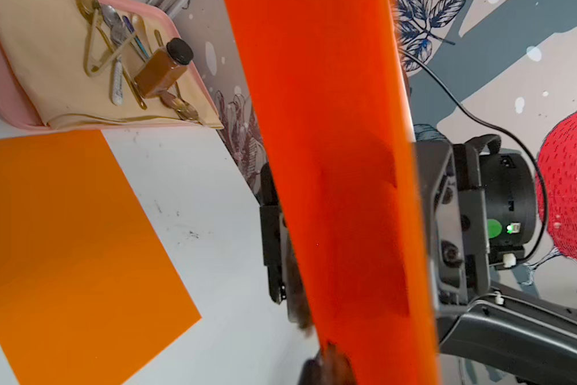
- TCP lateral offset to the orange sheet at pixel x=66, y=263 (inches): left 11.3
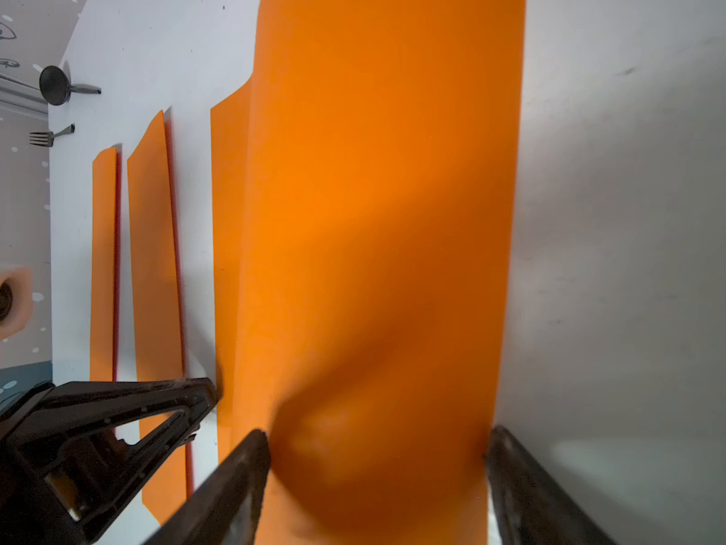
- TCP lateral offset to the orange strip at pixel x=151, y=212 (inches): left 7.5
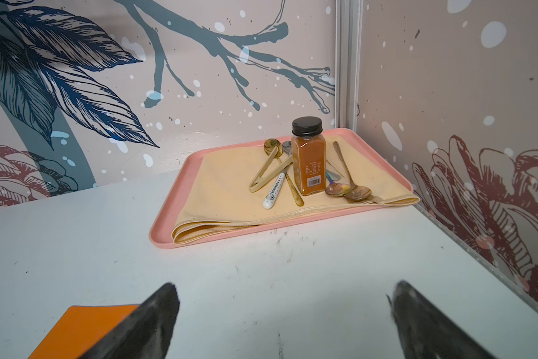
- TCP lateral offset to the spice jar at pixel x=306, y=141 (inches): right 1.2
